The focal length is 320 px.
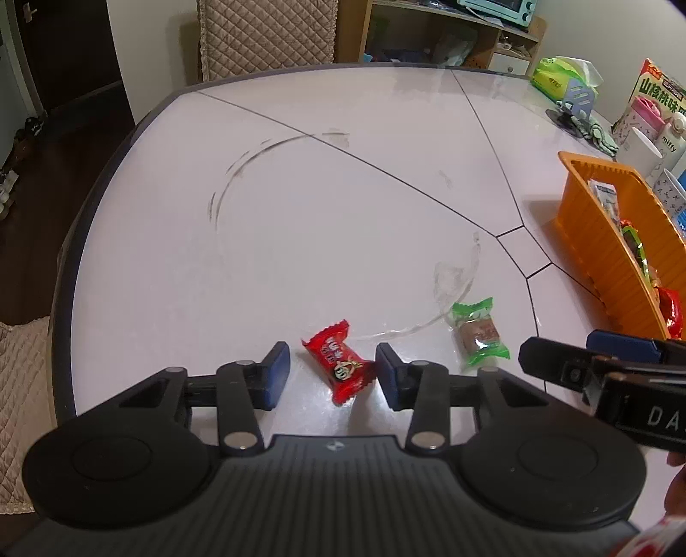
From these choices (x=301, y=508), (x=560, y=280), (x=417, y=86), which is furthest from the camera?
(x=417, y=86)

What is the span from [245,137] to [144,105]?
1087 millimetres

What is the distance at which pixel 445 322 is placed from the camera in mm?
201

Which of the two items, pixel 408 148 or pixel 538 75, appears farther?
pixel 538 75

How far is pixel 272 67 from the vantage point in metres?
0.86

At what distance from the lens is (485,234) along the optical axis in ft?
0.82

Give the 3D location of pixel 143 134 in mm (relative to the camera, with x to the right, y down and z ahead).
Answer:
(-214, -152, 287)

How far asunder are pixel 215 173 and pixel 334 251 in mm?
130

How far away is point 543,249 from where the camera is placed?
250mm

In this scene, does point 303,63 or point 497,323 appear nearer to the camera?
point 497,323

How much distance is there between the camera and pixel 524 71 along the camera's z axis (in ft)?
3.43

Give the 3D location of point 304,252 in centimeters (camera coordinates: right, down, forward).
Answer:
(-2.1, -1.3, 22.0)

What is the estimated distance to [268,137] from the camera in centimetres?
29.1

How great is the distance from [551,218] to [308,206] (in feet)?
0.82

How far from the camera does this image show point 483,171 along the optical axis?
11.81 inches

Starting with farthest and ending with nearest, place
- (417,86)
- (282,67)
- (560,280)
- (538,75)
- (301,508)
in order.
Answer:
(282,67) → (538,75) → (417,86) → (560,280) → (301,508)

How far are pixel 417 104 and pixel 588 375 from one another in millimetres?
375

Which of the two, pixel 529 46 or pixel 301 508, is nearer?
pixel 301 508

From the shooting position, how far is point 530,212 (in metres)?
0.28

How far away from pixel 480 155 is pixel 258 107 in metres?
0.26

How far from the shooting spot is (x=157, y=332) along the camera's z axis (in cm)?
17.8

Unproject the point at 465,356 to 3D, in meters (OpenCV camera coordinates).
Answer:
(0.084, 0.055, 0.189)

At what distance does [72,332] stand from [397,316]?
228 mm
